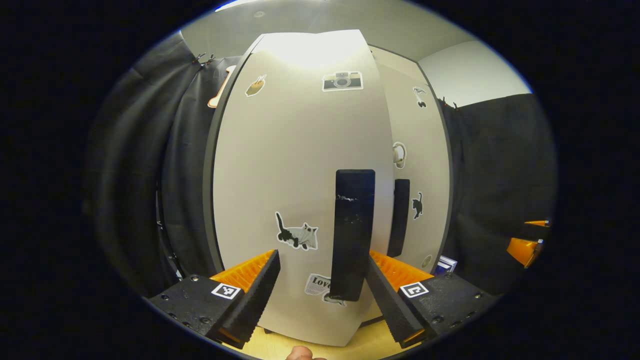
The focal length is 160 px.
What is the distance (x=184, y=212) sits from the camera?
1.466 feet

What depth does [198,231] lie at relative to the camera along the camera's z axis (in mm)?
472

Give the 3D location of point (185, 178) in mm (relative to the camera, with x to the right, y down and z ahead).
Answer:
(-523, -18, 456)

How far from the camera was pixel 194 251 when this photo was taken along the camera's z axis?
0.450 metres

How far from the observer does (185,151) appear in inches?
17.93

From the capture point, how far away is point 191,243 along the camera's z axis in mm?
448

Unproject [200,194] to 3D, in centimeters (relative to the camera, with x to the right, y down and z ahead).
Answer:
(-45.5, 5.4, 48.4)

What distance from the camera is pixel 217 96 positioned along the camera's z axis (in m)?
0.484

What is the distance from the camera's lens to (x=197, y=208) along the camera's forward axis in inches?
18.72

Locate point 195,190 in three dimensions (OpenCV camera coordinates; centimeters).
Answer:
(-47.6, 3.5, 47.5)

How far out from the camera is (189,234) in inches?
17.64

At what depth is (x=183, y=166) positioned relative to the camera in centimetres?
45.2
